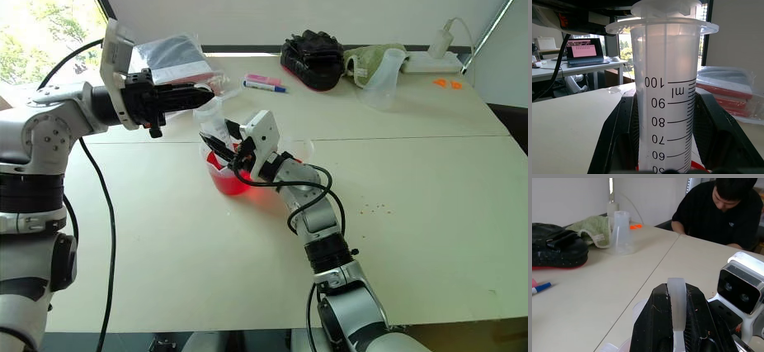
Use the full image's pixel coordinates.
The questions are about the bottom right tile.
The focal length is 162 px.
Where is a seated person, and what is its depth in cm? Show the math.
Location: (720, 211)
Opposite edges: (685, 196), (760, 215)
Apparent size = √((760 − 685)² + (215 − 196)²) = 77 px
Real size ≈ 44.2 cm
Distance = focal length × real size ÷ apparent size = 162 × 44.2 ÷ 77 = 93.0 cm
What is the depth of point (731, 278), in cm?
14.7
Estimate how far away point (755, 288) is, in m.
0.129
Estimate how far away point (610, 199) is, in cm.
72.5
